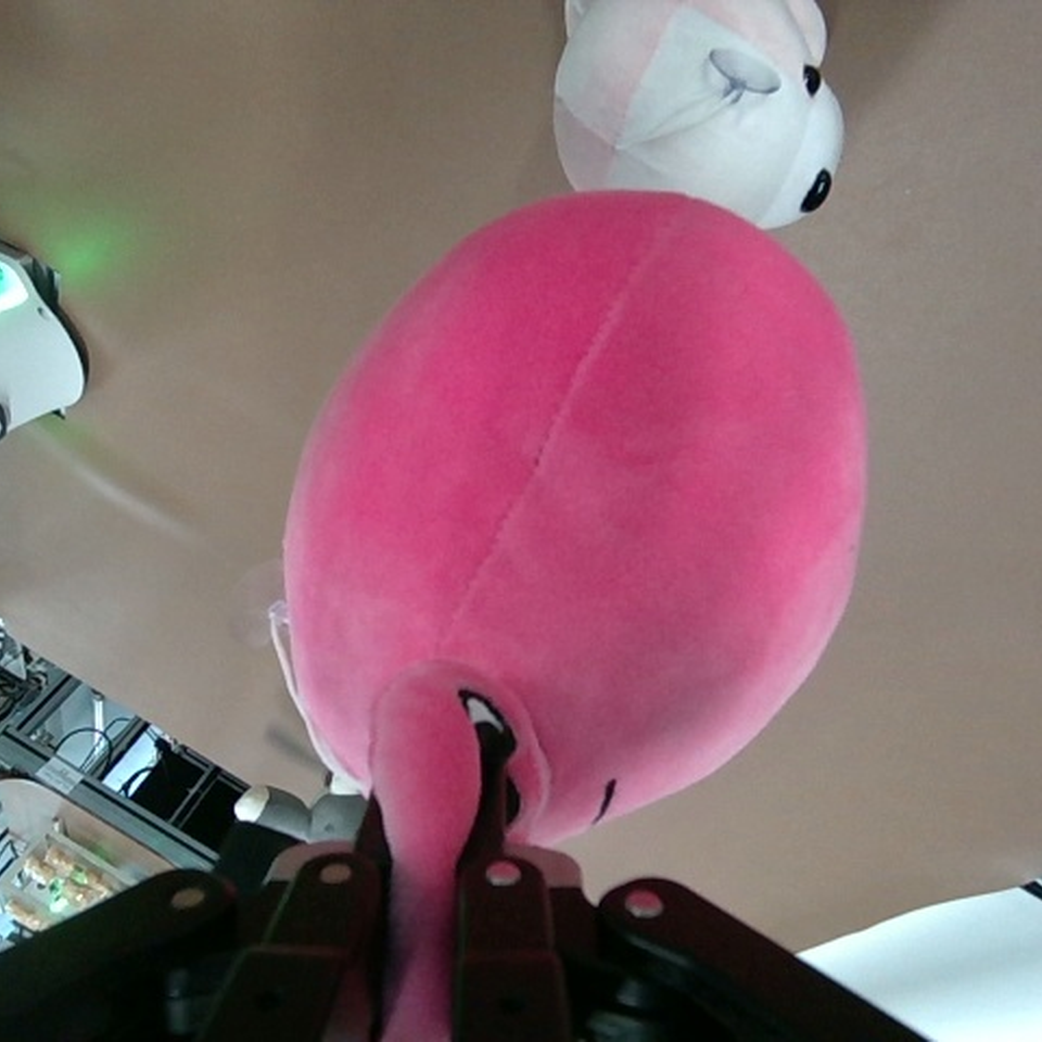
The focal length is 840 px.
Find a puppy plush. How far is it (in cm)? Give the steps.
Pixel: (704, 98)
Edges: (554, 115), (841, 115)
Span in the image = 841 - 554 = 287 px
Physical span ≈ 10.5 cm
Depth = focal length · physical span / span in the image = 840 · 10.5 / 287 = 30.7 cm
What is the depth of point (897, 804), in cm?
73.2
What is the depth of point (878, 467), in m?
0.535
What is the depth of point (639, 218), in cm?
18.1
